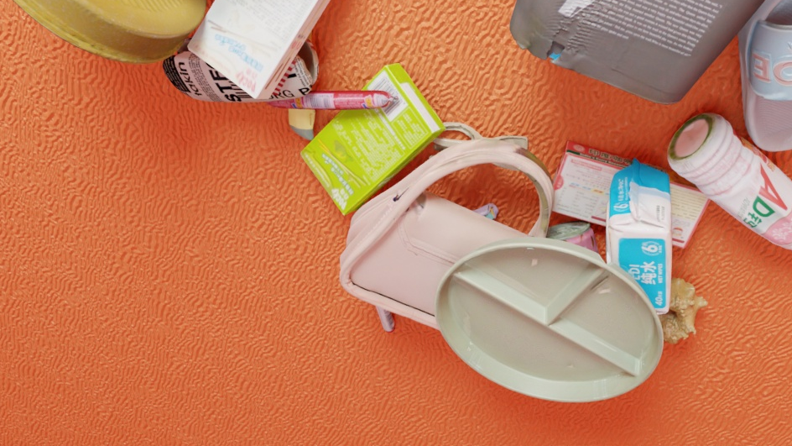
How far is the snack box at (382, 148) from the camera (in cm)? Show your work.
Edge pixels: (321, 185), (421, 93)
Actual span ≈ 14.1 cm
Apparent span = √((421 - 321)² + (185 - 93)²) = 136 px
Focal length ≈ 770 px
Distance = focal length × actual span / apparent span = 770 × 14.1 / 136 = 79.8 cm
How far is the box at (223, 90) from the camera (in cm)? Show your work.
Edge pixels: (167, 78), (318, 68)
Actual span ≈ 15.3 cm
Apparent span = √((318 - 167)² + (78 - 68)²) = 151 px
Distance = focal length × actual span / apparent span = 770 × 15.3 / 151 = 78.0 cm
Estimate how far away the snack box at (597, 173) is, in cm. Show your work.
Edge pixels: (555, 173), (700, 219)
Actual span ≈ 15.8 cm
Apparent span = √((700 - 555)² + (219 - 173)²) = 152 px
Distance = focal length × actual span / apparent span = 770 × 15.8 / 152 = 80.0 cm
